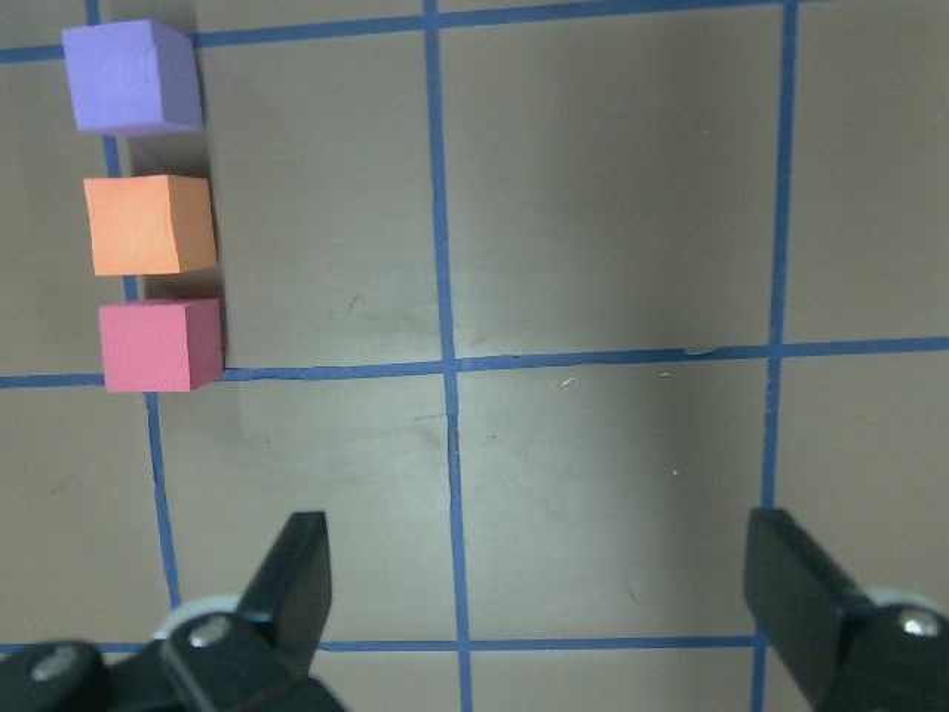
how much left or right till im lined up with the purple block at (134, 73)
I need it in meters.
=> Best guess: 0.239 m left.
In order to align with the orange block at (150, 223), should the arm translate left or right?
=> Going by the photo, left.
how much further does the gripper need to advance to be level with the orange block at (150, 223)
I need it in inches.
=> 12.2 in more.
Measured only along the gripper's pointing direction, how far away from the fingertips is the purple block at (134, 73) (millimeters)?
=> 306 mm ahead.
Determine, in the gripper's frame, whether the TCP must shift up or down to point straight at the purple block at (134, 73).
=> It's up.
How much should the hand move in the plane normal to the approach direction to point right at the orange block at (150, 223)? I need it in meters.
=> Move the gripper 0.239 m left and 0.061 m up.
